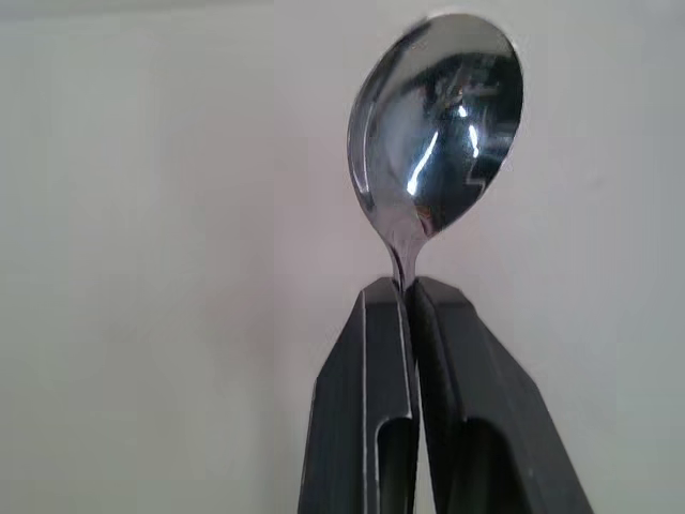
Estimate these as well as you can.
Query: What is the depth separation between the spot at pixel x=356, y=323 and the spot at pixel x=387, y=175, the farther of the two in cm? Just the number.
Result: 2.3
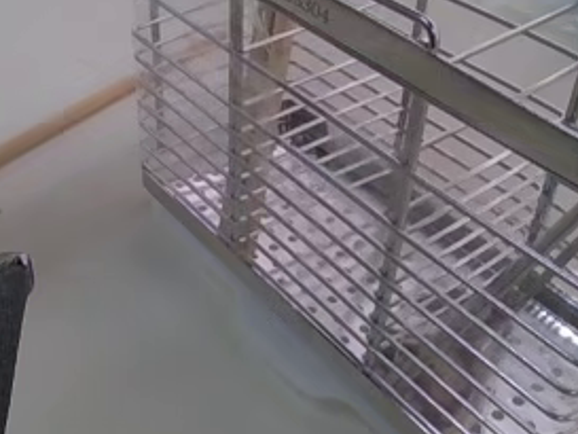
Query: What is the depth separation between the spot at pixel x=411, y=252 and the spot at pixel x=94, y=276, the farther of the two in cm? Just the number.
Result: 7.0
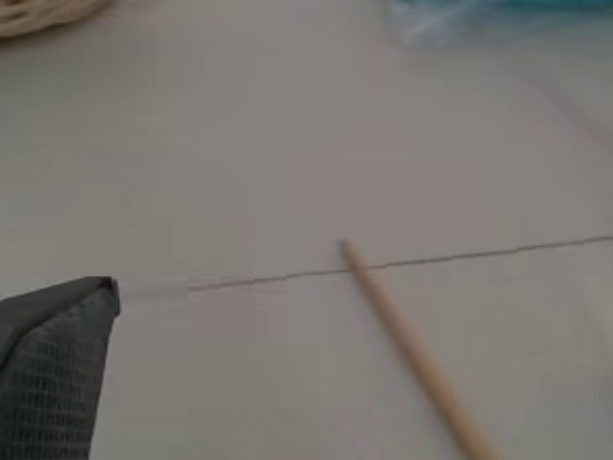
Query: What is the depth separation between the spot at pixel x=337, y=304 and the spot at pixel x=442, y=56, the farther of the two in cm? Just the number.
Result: 15.5
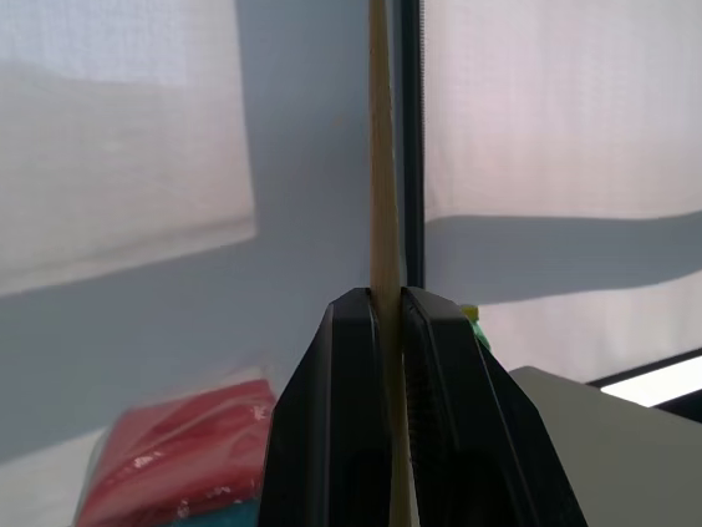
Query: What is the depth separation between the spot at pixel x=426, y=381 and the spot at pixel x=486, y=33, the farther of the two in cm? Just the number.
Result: 83.9
